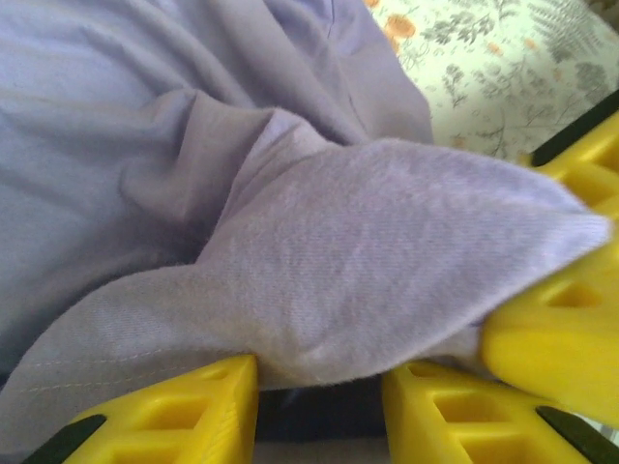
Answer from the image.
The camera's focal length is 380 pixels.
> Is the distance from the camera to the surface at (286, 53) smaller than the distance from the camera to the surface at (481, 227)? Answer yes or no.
No
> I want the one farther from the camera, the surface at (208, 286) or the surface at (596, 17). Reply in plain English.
The surface at (596, 17) sits farther back.
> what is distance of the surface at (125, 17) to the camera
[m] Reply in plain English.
Roughly 0.207 m.
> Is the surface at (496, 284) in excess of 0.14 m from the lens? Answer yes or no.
No
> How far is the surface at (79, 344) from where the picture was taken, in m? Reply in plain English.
Depth: 0.100 m.
